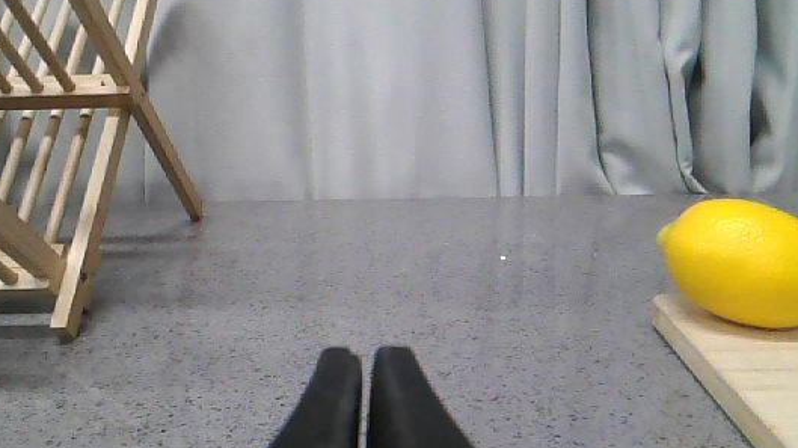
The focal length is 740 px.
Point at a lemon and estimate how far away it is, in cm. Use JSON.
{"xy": [753, 264], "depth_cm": 36.9}
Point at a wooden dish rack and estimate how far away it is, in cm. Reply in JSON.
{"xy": [3, 98], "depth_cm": 52.9}
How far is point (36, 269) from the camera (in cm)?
44.0
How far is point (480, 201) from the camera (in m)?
0.759
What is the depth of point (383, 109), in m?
0.771
